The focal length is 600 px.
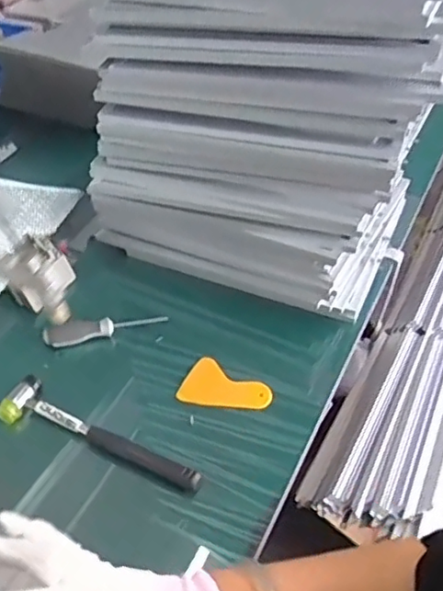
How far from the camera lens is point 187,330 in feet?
2.961

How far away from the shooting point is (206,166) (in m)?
0.704

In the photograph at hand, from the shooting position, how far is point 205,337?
899 millimetres

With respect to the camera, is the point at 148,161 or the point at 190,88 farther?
the point at 148,161

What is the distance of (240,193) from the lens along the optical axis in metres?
0.708

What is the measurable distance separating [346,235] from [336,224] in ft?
0.054

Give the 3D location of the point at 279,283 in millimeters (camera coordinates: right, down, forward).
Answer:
(72, -14, 774)

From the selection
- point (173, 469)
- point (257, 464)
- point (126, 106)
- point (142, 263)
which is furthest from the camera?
point (257, 464)

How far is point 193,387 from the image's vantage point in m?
0.698

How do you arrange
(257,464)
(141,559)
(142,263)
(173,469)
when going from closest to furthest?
1. (173,469)
2. (142,263)
3. (257,464)
4. (141,559)

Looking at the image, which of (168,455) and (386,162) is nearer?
(386,162)

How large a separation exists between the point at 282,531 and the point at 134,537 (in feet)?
1.090

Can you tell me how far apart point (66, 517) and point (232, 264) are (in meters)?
0.695

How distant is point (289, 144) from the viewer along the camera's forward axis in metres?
0.648

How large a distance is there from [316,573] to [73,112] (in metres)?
0.873

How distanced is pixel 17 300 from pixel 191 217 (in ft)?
0.854

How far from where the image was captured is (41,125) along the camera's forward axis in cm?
126.5

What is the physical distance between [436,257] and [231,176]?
2.053 feet

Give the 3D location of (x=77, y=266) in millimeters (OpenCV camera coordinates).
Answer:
(-217, -44, 886)

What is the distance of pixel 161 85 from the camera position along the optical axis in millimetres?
652

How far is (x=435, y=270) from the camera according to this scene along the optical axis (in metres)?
1.203

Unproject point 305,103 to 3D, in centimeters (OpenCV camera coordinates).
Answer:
(8.2, -19.0, 62.4)

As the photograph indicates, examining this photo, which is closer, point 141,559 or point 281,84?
point 281,84
